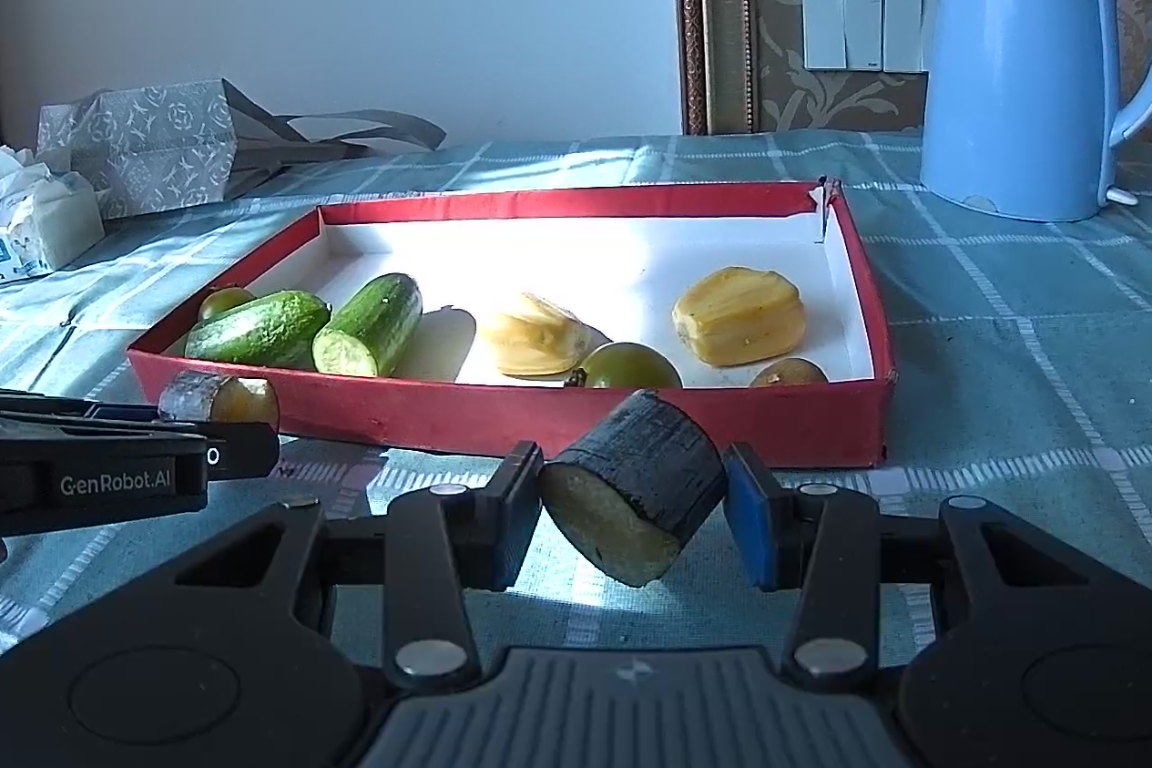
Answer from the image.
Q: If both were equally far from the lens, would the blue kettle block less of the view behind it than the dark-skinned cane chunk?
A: no
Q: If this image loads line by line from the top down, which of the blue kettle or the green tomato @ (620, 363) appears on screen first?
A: the blue kettle
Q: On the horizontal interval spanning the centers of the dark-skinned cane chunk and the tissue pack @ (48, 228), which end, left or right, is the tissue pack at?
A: left
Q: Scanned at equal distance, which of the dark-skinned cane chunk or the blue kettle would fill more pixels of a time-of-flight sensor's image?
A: the blue kettle
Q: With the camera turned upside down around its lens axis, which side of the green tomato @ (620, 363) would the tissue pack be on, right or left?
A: right
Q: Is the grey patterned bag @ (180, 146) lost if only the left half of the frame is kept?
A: no
